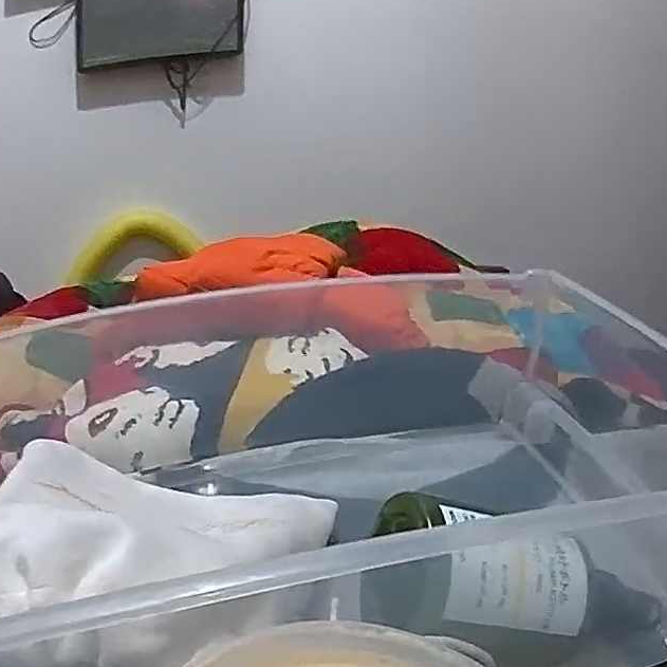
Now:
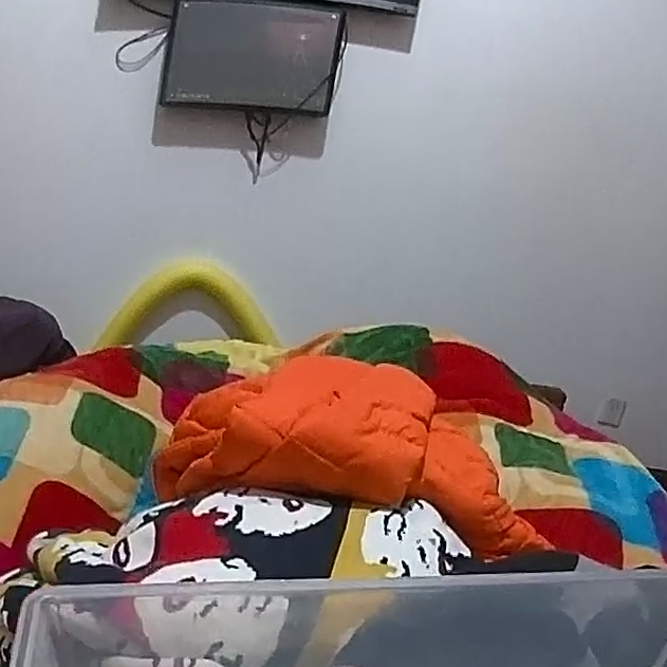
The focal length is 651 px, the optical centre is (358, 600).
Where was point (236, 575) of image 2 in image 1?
[152, 398]
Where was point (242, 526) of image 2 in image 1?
[158, 364]
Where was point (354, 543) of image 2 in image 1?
[259, 362]
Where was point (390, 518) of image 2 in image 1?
[294, 340]
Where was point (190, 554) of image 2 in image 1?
[114, 393]
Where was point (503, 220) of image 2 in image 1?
[431, 123]
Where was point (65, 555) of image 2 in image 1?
[8, 420]
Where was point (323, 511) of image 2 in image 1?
[230, 343]
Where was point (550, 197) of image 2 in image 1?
[474, 95]
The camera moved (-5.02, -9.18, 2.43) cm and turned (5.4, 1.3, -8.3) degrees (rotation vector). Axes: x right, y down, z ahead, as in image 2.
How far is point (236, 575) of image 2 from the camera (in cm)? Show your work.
Match in image 1: (152, 398)
Lens distortion: too large to triangulate
Estimated depth ≈ 35.3 cm
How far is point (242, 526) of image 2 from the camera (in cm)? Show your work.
Match in image 1: (158, 364)
Lens distortion: too large to triangulate
Estimated depth ≈ 37.7 cm
